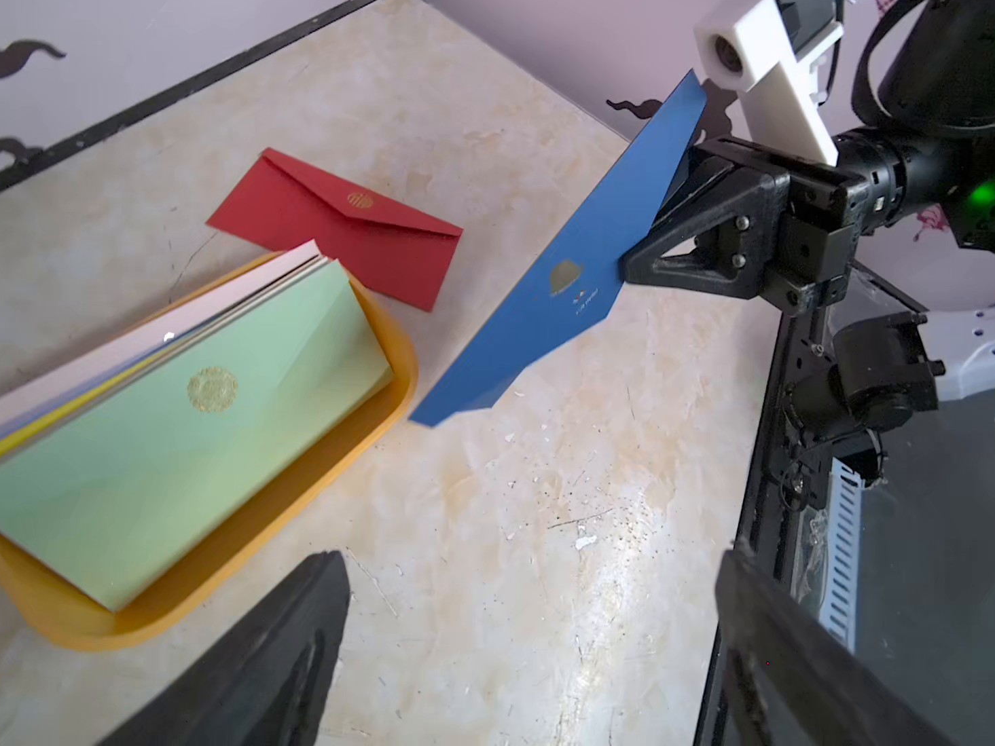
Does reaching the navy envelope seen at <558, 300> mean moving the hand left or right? right
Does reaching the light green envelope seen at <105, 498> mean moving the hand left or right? left
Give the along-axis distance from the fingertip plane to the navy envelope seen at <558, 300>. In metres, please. 0.162
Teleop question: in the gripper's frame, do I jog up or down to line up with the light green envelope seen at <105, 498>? down
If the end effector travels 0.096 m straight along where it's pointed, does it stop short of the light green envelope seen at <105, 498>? yes
